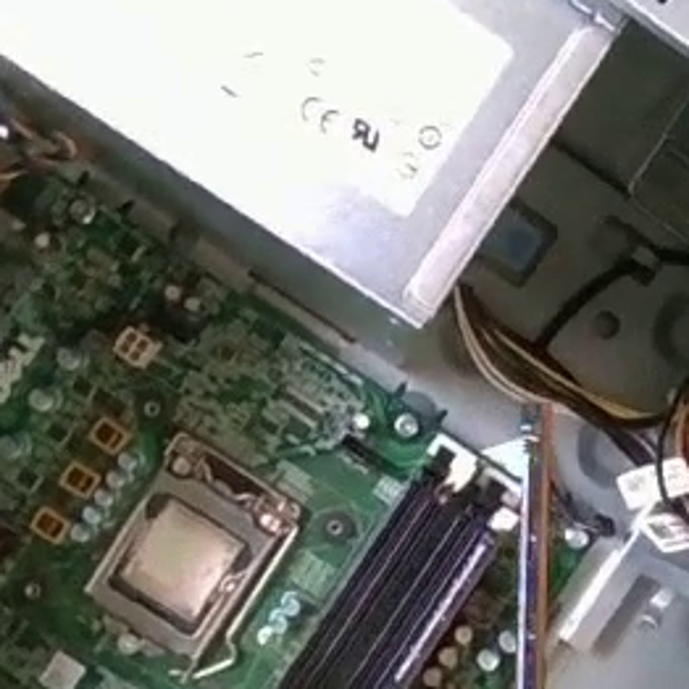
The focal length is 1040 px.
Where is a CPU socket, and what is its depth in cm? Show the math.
Pixel: (209, 529)
Edge pixels: (147, 640), (249, 471)
Size in the image = √((249 − 147)² + (640 − 471)²) = 197 px
Real size ≈ 6.8 cm
Depth = focal length × real size ÷ size in the image = 1040 × 6.8 ÷ 197 = 35.9 cm
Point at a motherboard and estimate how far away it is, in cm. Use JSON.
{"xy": [140, 593], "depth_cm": 35.9}
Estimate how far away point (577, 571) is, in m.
0.384
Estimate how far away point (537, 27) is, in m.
0.221
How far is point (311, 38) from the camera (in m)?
0.217
